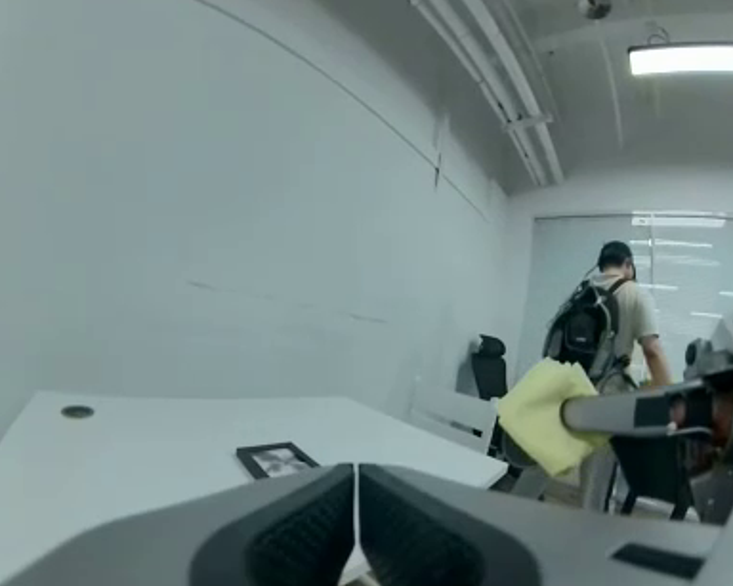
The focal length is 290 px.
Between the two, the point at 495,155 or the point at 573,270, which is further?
the point at 495,155

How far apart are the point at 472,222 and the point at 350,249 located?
4.327ft

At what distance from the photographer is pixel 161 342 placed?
78.0 cm

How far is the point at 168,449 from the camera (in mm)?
379

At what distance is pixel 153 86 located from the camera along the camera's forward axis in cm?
72.0

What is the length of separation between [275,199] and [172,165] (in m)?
0.388

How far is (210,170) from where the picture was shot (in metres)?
0.891

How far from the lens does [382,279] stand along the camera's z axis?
1.493 metres

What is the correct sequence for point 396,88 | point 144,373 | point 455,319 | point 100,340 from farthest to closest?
point 455,319, point 396,88, point 144,373, point 100,340

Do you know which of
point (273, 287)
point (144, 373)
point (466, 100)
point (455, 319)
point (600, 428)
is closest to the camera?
point (600, 428)

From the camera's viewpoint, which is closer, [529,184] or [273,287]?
[273,287]

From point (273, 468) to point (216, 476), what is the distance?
0.089m

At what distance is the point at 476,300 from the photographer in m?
2.284

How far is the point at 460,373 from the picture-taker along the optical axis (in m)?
2.145

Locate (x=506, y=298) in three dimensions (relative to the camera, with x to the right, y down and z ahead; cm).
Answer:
(133.0, 3.7, 259.0)

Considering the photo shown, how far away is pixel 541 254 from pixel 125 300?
2.987 m

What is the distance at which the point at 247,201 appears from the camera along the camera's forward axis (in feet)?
3.245

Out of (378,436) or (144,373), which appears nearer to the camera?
(378,436)

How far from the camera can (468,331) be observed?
7.235 feet

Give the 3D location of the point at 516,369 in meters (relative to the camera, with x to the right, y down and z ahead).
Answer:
(1.360, 0.669, 2.379)

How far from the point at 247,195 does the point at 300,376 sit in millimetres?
741

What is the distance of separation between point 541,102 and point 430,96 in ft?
4.149

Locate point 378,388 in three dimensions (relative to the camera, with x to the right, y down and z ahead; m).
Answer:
(0.068, 0.511, 1.485)
